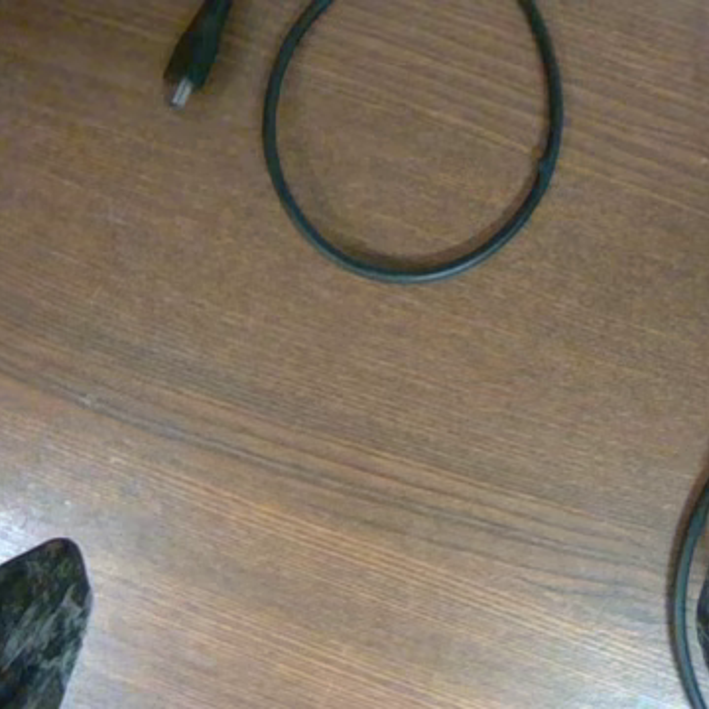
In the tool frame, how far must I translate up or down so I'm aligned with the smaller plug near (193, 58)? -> 2.6 inches up.
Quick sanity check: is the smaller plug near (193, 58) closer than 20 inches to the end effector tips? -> Yes.
